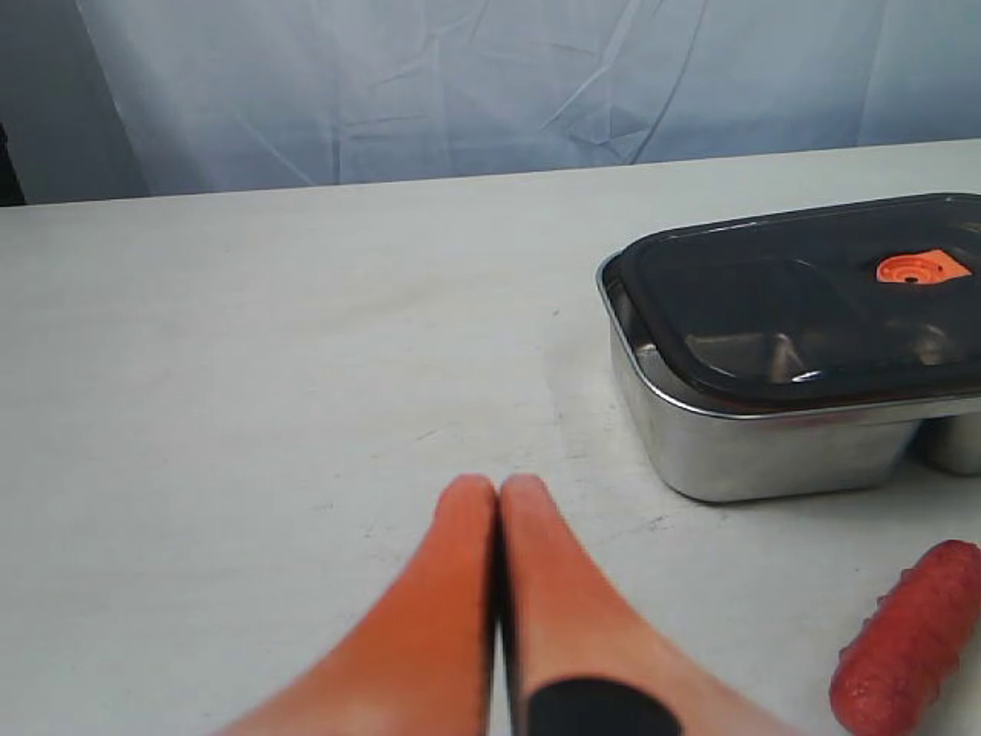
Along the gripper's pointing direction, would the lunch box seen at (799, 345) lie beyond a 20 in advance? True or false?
False.

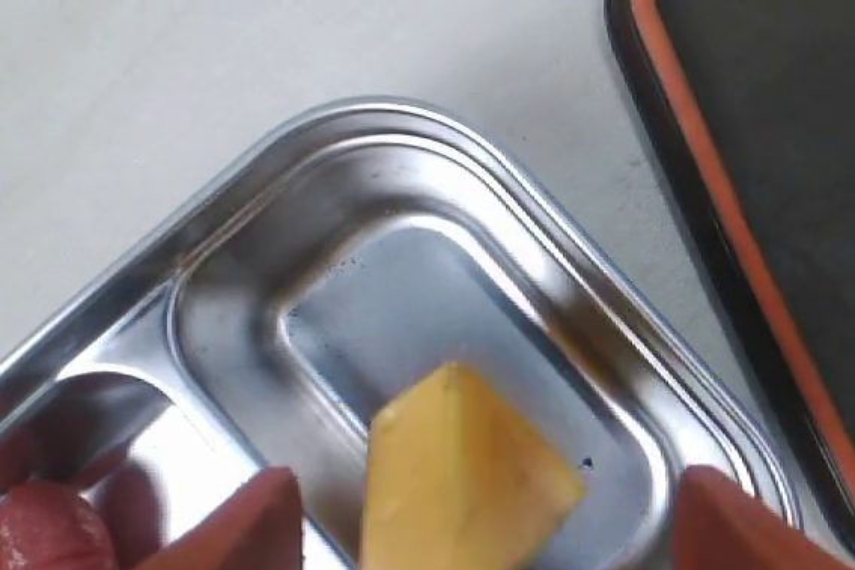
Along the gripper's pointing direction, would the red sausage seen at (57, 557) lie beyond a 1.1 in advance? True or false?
True.

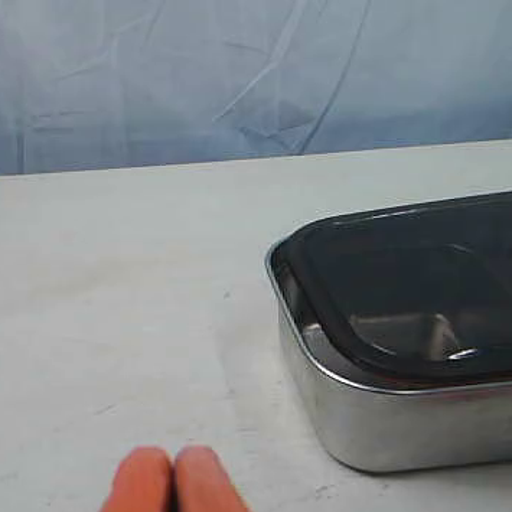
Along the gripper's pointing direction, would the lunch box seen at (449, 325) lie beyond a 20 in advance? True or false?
False.

